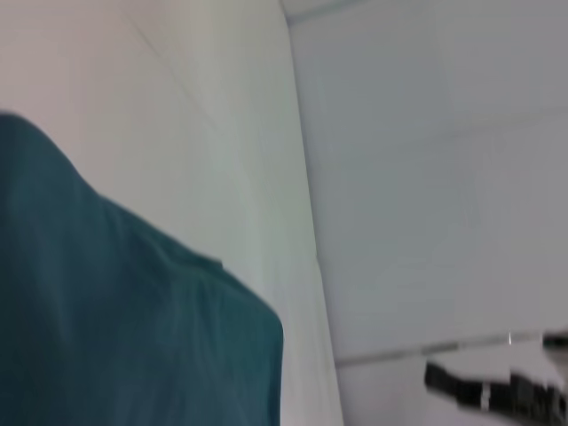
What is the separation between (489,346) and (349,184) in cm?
36.8

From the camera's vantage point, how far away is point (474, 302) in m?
0.862

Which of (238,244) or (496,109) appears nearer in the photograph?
(238,244)

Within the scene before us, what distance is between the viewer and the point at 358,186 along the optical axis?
1.004 meters

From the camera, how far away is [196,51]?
0.568m

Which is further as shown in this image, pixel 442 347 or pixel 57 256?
pixel 442 347

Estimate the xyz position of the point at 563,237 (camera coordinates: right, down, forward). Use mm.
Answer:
(445, 33, 854)

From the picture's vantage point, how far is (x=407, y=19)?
1.105m

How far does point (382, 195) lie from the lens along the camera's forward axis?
980mm

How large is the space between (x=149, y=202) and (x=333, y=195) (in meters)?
0.659

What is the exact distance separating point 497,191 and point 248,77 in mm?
462

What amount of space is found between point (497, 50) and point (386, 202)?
357mm

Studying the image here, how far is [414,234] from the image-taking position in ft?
3.064

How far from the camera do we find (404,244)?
36.78 inches

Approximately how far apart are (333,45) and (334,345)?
623mm

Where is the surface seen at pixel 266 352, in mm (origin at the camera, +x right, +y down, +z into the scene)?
(-8, 99, 394)

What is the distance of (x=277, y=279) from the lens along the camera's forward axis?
2.207ft

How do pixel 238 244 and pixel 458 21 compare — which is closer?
pixel 238 244

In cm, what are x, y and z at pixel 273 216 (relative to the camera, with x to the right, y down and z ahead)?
(-0.6, 0.1, 72.5)

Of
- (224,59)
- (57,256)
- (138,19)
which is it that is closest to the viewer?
(57,256)

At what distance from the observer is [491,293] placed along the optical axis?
858 mm

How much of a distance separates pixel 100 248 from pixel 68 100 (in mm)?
90

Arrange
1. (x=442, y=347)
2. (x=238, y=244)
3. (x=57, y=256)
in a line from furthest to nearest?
(x=442, y=347) > (x=238, y=244) > (x=57, y=256)
